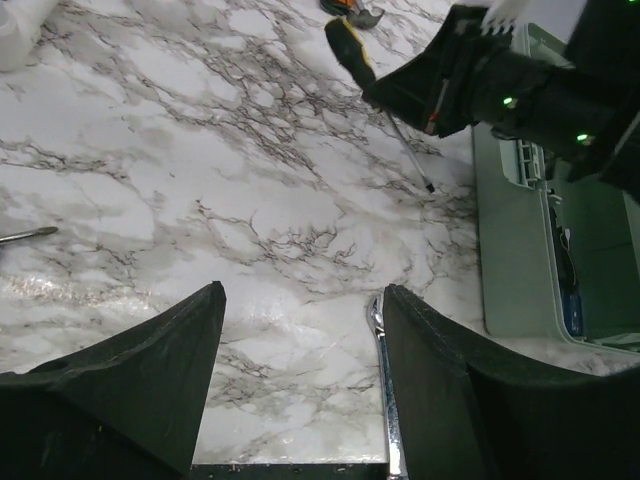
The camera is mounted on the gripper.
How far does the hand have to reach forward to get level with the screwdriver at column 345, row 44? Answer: 31.6 centimetres
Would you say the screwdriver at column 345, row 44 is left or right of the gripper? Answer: Right
